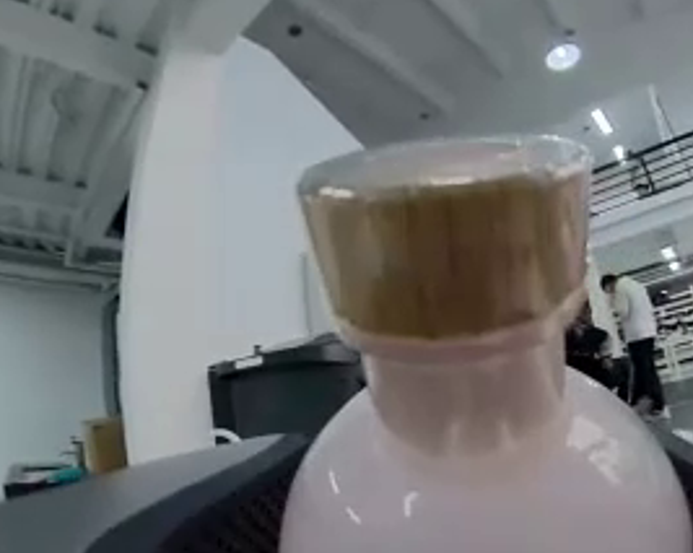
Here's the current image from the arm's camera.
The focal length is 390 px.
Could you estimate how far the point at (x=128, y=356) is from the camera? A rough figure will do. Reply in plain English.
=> Maybe 1.3 m.
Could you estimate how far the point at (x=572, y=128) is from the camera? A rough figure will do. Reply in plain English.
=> Maybe 6.3 m.
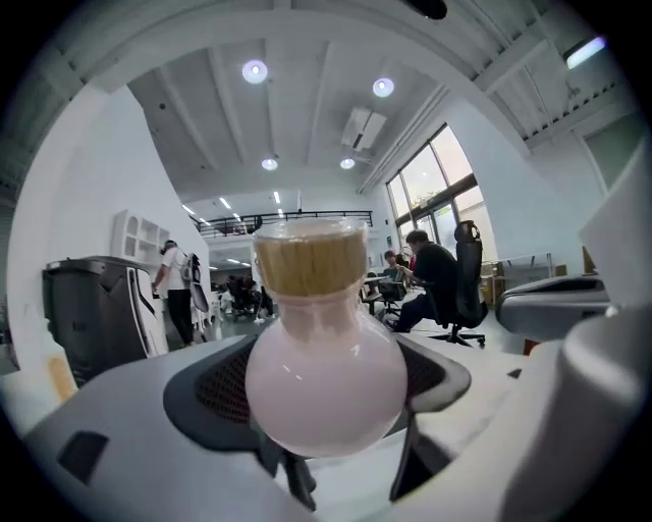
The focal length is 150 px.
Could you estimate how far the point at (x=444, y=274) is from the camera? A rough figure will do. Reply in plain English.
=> Maybe 1.1 m.
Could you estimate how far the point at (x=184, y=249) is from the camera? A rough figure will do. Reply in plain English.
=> Maybe 2.6 m.
